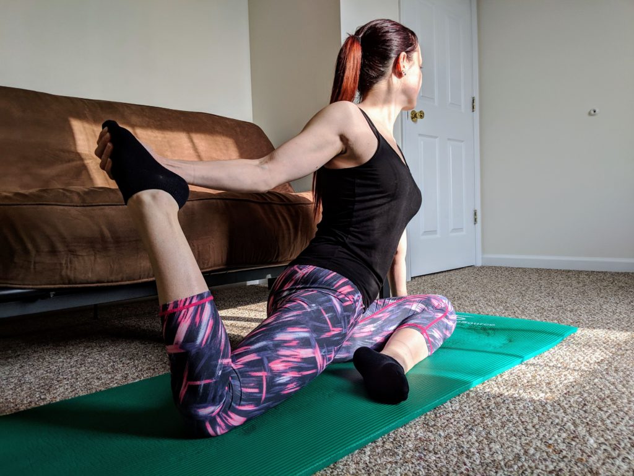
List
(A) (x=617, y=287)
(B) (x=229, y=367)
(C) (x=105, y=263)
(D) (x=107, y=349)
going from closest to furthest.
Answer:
(B) (x=229, y=367), (C) (x=105, y=263), (D) (x=107, y=349), (A) (x=617, y=287)

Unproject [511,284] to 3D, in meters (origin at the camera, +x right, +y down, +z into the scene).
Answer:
(1.07, 0.25, 2.64)

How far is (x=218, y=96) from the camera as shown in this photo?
2994mm

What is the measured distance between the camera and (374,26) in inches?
45.4

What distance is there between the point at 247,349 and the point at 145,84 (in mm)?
2238

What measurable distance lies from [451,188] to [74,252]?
8.78 ft

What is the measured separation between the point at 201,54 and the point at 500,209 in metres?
2.35

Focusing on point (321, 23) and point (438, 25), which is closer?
point (321, 23)

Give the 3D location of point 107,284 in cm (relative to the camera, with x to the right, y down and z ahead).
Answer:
(-58, 13, 132)

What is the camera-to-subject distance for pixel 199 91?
2887mm

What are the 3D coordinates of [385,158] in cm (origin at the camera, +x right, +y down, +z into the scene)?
(15, -17, 104)

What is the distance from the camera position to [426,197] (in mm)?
3148

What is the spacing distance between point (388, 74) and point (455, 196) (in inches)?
94.5

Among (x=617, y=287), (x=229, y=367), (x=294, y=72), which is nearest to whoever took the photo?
(x=229, y=367)

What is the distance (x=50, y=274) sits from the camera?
121 cm

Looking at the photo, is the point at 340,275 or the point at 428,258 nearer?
the point at 340,275

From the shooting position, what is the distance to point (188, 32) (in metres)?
2.83

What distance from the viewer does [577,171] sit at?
3.19 m

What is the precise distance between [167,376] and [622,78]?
318 cm

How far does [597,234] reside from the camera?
311 centimetres

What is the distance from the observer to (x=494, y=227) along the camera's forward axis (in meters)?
3.61

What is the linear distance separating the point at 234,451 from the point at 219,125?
7.00 feet

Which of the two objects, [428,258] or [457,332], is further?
[428,258]
